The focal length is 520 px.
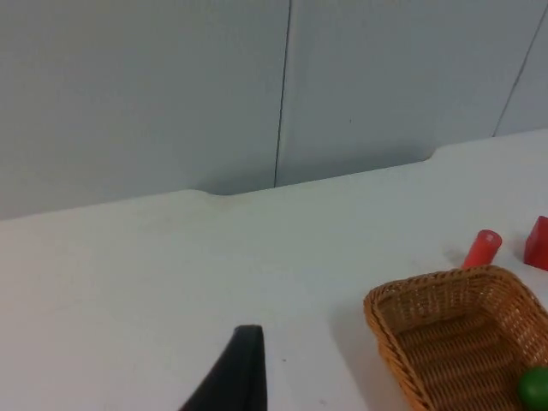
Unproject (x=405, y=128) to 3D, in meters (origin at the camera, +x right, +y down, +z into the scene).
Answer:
(0.213, -0.143, 0.875)

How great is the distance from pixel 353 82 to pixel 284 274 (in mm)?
312

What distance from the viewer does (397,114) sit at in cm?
84.7

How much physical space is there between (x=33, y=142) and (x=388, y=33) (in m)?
0.497

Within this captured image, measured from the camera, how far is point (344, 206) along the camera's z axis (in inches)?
30.45

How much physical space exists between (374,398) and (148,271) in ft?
1.004

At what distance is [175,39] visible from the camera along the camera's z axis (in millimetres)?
645

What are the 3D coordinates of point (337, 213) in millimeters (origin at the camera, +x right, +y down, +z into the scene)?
(88, -2, 760)

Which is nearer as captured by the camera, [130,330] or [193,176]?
[130,330]

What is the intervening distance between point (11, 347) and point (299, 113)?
0.483 m

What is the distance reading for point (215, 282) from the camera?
0.646 metres

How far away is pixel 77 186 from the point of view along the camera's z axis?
0.741m

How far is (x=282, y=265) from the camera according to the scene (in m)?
0.673

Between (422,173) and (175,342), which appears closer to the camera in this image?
(175,342)

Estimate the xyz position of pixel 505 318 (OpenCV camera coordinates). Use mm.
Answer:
(260, 118, 603)

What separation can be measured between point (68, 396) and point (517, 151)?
795mm

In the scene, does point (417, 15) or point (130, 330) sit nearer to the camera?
point (130, 330)

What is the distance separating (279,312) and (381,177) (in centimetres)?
32.6

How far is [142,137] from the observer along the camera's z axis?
28.53 inches

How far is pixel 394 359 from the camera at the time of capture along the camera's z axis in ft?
1.684

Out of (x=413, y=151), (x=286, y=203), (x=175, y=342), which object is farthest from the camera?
(x=413, y=151)

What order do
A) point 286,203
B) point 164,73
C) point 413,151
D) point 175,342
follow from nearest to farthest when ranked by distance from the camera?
1. point 175,342
2. point 164,73
3. point 286,203
4. point 413,151

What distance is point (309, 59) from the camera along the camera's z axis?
2.385 feet
